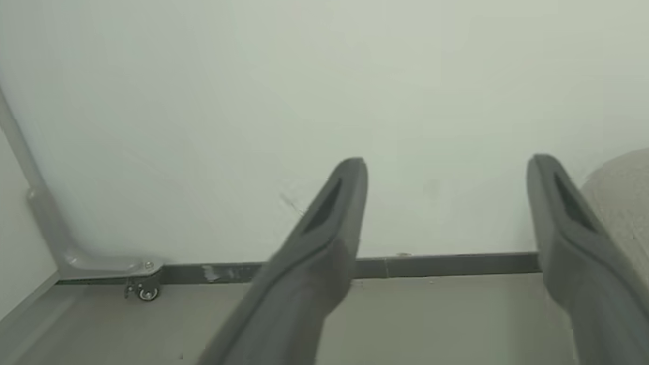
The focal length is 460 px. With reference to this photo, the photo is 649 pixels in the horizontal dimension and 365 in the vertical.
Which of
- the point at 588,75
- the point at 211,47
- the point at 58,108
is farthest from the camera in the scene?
the point at 58,108

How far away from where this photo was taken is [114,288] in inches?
44.72

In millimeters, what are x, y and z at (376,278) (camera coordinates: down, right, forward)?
(199, 108, 961)

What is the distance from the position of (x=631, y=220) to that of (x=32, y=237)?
3.619 ft

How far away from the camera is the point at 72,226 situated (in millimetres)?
1122

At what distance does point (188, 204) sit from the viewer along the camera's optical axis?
1.007 meters

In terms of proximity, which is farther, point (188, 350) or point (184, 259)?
point (184, 259)

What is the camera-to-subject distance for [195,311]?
3.315ft

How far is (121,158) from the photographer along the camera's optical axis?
39.21 inches

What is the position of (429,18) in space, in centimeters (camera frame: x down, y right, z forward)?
(-25.0, 15.7, 69.1)

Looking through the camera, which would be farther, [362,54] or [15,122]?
[15,122]

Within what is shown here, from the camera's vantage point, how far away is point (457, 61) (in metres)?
0.708

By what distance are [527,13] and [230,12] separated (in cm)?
46.3

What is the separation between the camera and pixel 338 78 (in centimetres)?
78.4

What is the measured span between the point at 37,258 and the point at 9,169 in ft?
0.614

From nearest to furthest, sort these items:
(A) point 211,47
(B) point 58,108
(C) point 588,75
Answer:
(C) point 588,75 < (A) point 211,47 < (B) point 58,108

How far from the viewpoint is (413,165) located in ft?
2.694

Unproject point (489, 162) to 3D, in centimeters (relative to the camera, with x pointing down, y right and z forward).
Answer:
(-3.6, 28.5, 77.3)

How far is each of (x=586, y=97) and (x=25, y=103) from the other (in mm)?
1015

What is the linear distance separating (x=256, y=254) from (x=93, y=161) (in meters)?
0.361

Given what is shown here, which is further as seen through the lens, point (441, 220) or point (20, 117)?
point (20, 117)

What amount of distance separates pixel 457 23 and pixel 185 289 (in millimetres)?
794

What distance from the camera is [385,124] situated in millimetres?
797
